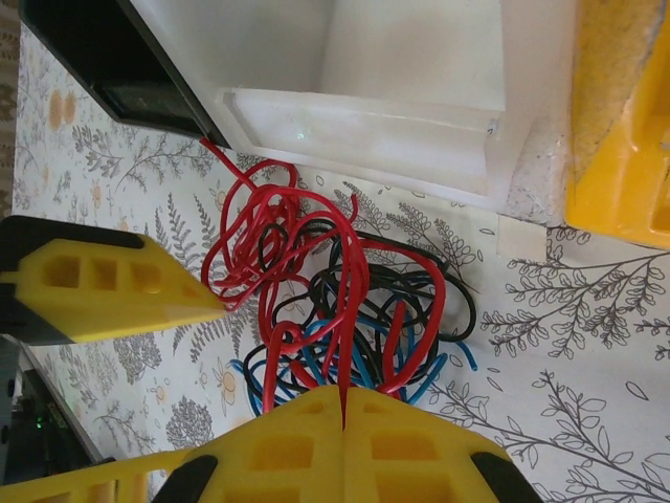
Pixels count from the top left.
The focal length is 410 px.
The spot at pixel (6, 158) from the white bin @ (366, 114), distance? 65.2 centimetres
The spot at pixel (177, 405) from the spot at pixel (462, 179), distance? 23.6 centimetres
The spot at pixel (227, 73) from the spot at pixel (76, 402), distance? 36.9 centimetres
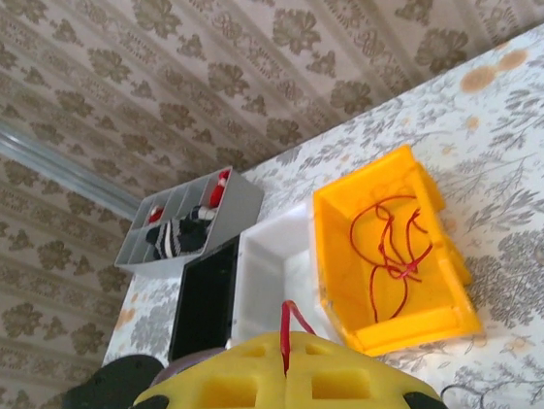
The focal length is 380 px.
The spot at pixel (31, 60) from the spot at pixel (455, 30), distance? 65.2 centimetres
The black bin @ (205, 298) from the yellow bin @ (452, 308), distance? 35.7 centimetres
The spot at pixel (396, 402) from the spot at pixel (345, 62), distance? 53.7 centimetres
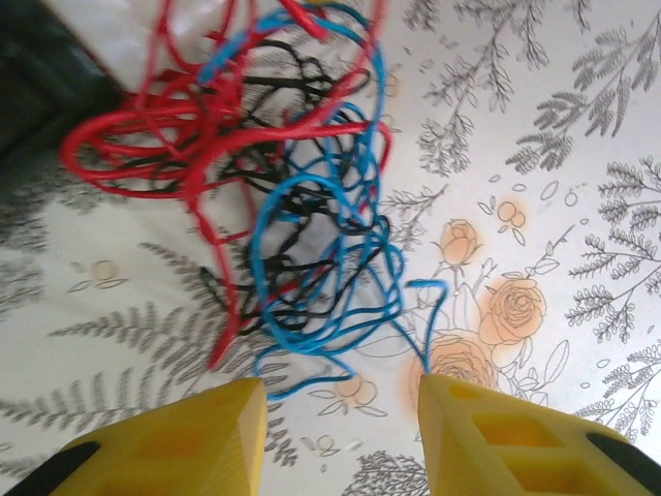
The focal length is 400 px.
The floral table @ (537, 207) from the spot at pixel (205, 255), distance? 14.0 centimetres
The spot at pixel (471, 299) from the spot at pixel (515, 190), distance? 5.1 centimetres
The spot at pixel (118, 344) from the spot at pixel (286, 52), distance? 12.6 centimetres
